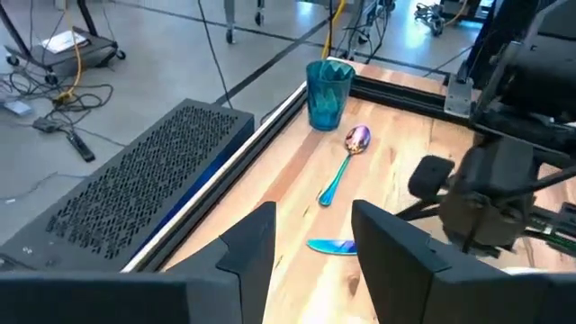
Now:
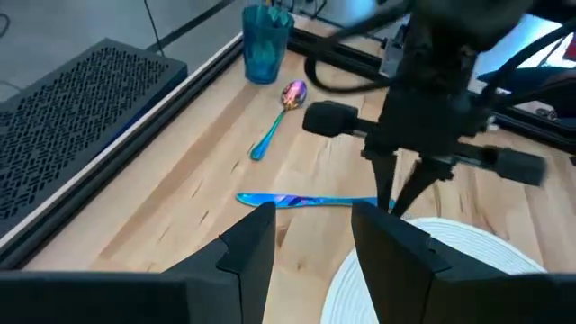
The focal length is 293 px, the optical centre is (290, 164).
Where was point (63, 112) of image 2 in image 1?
[153, 165]
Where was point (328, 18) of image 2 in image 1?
[384, 56]
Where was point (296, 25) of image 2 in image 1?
[357, 73]
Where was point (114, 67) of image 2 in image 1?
[193, 122]
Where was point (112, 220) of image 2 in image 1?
hidden
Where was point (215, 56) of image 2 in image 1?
[281, 108]
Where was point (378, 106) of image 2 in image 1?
[446, 145]
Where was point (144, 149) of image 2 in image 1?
[223, 198]
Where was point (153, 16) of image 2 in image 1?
[221, 72]
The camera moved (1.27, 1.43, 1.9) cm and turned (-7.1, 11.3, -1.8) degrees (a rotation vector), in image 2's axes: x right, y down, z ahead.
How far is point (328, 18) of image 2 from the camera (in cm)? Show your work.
In image 1: (384, 56)
Lens distortion: small
Corrected for the turn = (384, 56) rotated by (7.1, -11.3, 1.8) degrees = (330, 21)
Disparity in y = 21 - 18 = 3 px, too small to triangulate
Estimated depth: about 259.1 cm
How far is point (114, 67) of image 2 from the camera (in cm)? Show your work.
In image 1: (193, 122)
Lens distortion: small
Corrected for the turn = (193, 122) rotated by (7.1, -11.3, 1.8) degrees = (122, 74)
Disparity in x = 122 - 114 = 8 px, too small to triangulate
Estimated depth: about 73.0 cm
